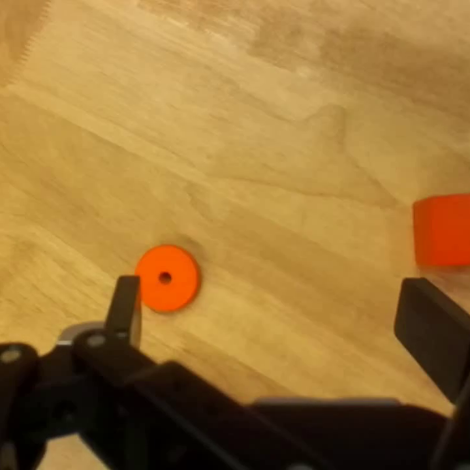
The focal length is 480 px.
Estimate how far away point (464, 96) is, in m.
0.25
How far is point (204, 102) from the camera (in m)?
0.27
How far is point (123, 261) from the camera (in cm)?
28.0
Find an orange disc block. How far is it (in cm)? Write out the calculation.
Location: (177, 281)
Opposite edges: (161, 244), (176, 311)
Span in the image = √((176 - 161)² + (311 - 244)²) = 69 px
Actual span ≈ 3.8 cm
Depth = focal length × actual span / span in the image = 480 × 3.8 / 69 = 26.4 cm
